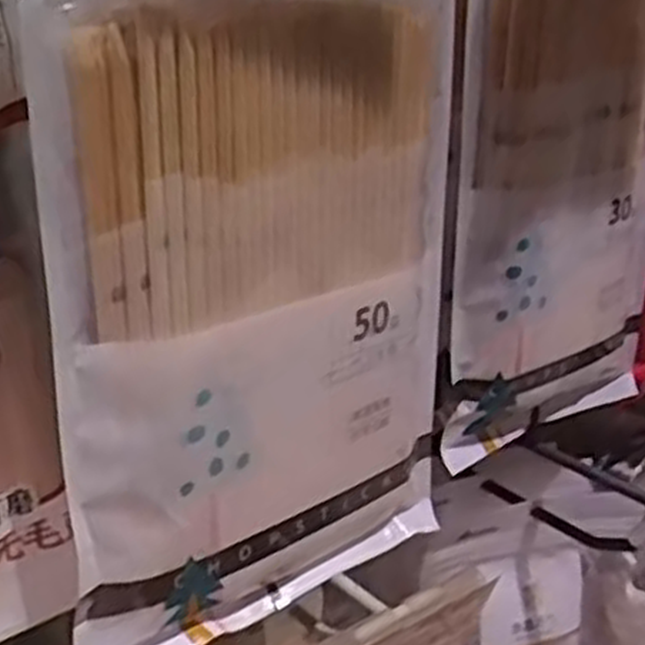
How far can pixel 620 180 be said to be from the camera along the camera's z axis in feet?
1.423

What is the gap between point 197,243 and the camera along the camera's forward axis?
0.293 metres

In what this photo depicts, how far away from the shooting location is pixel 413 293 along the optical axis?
1.235 ft

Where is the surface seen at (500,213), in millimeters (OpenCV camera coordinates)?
(74, -45, 396)

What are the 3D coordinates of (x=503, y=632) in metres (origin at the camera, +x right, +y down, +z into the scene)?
(0.096, 0.165, 0.507)

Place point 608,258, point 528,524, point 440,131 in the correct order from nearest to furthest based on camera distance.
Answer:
point 440,131 < point 608,258 < point 528,524

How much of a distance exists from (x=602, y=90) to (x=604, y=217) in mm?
60

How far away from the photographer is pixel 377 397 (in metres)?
0.374

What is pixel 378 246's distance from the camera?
34.8 centimetres

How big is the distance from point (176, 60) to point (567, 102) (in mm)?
188

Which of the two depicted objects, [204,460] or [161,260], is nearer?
[161,260]

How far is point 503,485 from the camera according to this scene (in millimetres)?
520

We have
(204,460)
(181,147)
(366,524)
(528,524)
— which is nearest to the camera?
(181,147)

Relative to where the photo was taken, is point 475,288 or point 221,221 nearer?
point 221,221

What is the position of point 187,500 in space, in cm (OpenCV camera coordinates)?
(-4.5, 5.9, 32.1)

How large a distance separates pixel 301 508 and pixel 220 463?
5.3 cm

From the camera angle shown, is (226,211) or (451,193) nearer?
(226,211)

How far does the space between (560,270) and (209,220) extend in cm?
19.2

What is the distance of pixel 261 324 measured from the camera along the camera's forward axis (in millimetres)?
319

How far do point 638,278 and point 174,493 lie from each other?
0.933 feet

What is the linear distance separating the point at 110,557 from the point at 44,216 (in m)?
0.115

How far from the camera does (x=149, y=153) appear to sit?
27.5 cm

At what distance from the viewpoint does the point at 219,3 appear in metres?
0.276
